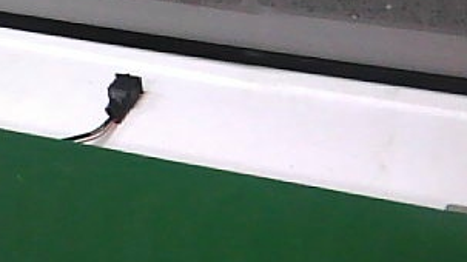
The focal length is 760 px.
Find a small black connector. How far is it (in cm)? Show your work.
Position in the image: (127, 87)
Edge pixels: (109, 116), (134, 76)
Size in the image = √((134 - 109)² + (116 - 76)²) = 47 px
Real size ≈ 3.6 cm
Distance = focal length · real size / size in the image = 760 · 3.6 / 47 = 58.2 cm
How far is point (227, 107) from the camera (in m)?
0.547
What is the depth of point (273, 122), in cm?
53.3
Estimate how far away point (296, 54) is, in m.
0.567
